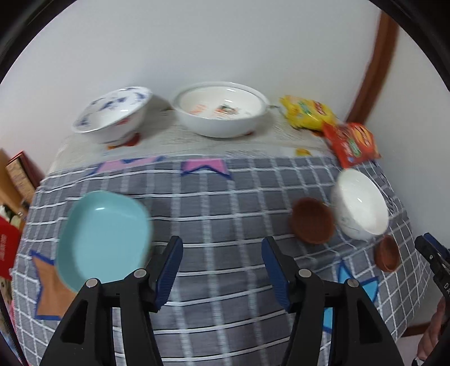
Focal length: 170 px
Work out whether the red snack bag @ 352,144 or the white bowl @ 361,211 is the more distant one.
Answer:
red snack bag
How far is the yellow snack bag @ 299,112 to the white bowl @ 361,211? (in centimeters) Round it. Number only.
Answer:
26
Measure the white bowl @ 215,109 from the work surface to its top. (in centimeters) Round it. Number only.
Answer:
7
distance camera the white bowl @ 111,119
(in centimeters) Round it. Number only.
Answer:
33
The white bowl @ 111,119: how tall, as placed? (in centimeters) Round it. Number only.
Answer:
8
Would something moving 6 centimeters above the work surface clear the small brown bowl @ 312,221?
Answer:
Yes
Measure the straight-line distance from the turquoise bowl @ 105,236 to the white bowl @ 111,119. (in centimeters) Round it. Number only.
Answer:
30
